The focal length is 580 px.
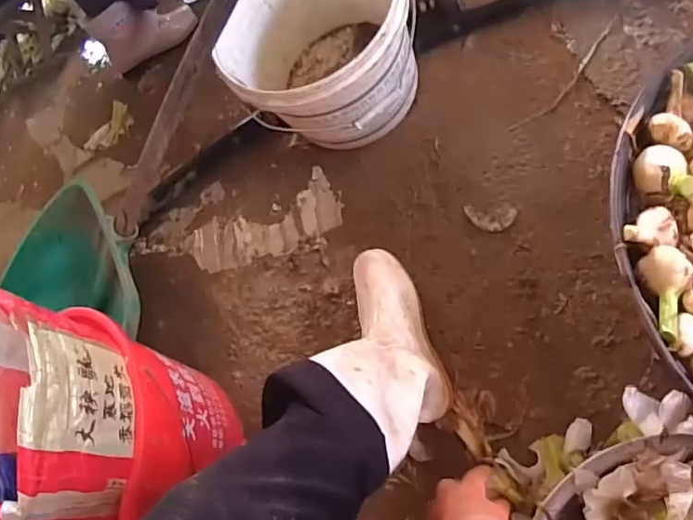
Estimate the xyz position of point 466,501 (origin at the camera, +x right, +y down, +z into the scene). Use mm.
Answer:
(112, 253, 558)

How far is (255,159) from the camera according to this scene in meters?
0.99

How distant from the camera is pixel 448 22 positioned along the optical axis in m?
0.93

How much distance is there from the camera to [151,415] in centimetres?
60.9

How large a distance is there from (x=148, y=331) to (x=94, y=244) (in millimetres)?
178

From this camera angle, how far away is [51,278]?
978 mm

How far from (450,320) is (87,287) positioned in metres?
0.65

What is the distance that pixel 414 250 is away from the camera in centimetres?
81.7

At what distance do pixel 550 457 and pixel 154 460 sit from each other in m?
0.46

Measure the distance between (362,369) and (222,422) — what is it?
26.5cm

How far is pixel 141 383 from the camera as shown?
1.999ft

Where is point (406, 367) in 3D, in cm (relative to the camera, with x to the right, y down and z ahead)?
(6.5, 12.1, 64.2)

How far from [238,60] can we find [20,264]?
1.911 ft

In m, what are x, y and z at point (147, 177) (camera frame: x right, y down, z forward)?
(-0.309, -0.119, 0.837)

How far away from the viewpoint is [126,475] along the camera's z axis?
56.3 centimetres

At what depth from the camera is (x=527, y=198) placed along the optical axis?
784 mm

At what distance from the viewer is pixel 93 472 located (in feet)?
1.71
